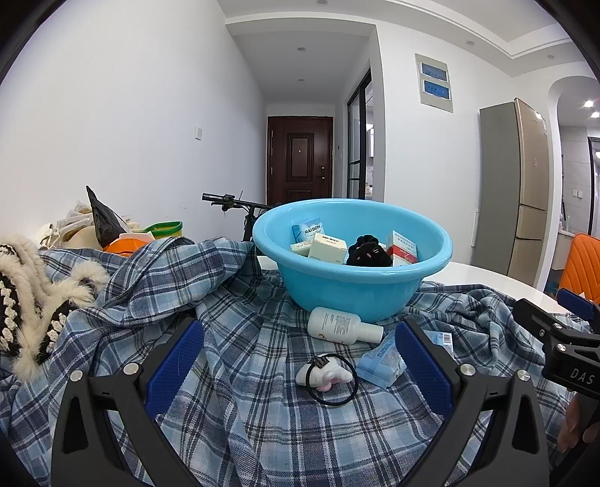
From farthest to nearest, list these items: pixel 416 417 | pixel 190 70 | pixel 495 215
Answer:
pixel 495 215, pixel 190 70, pixel 416 417

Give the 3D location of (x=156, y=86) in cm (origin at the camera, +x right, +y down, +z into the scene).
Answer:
(-63.3, -73.3, 66.4)

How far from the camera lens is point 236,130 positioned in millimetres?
1983

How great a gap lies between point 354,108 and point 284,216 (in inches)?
115.09

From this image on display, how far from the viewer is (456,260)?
5.524 ft

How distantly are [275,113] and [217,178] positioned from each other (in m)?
2.832

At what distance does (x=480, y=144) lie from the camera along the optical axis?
136.0 cm

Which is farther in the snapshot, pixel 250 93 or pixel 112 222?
pixel 250 93

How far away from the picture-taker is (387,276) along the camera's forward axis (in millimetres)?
210

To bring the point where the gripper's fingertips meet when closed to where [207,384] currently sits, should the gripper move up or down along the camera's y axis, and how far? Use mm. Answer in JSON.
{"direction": "down", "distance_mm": 82}

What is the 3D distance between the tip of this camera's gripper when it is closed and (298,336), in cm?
16.2

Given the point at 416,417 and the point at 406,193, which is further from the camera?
the point at 406,193

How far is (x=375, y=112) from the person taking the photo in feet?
5.096

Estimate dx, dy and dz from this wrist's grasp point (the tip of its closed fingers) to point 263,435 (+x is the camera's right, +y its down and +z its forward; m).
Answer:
(-0.029, 0.113, 0.011)

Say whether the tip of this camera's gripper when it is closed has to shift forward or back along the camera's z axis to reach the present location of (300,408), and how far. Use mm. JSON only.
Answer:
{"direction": "forward", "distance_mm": 42}

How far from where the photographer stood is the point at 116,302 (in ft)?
0.624

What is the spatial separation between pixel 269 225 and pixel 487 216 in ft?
6.406

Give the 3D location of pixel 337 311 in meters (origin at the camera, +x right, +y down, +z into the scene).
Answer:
(0.045, 0.070, 0.268)

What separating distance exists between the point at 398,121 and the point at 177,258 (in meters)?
1.737

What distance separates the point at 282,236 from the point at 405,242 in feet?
0.705

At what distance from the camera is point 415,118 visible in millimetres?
1365

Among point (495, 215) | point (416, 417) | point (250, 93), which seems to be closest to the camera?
point (416, 417)

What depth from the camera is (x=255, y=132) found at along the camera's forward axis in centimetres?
287.9

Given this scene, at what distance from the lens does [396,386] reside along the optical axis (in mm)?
191

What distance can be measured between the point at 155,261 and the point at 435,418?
13.16 inches

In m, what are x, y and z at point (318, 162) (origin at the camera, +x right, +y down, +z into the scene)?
(0.352, -1.677, 4.009)

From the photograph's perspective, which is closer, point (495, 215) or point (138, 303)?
point (138, 303)
